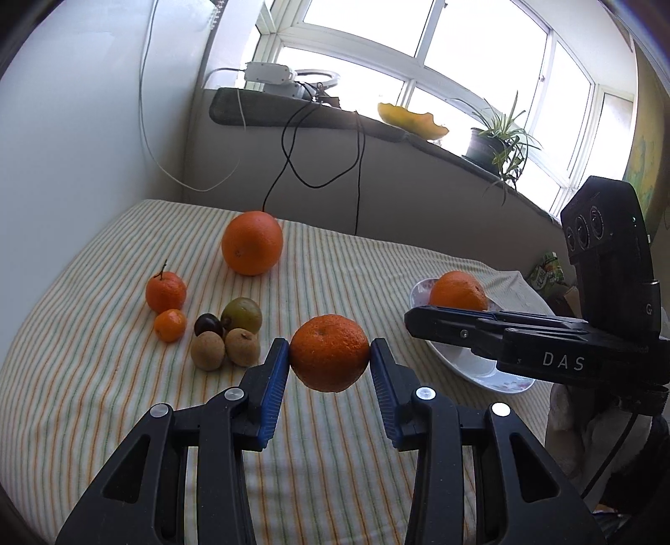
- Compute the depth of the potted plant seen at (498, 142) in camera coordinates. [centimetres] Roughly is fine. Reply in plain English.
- The depth of the potted plant seen at (498, 142) is 49 centimeters.
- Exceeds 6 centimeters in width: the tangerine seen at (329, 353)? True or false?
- false
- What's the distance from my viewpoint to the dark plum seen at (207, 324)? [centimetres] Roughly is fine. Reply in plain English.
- The dark plum seen at (207, 324) sits 18 centimeters from the camera.
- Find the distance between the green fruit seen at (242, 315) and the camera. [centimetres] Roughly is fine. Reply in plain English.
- The camera is separated from the green fruit seen at (242, 315) by 19 centimeters.
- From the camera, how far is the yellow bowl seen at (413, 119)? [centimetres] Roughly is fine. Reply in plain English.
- Relative to the camera, the yellow bowl seen at (413, 119) sits at a depth of 47 centimeters.
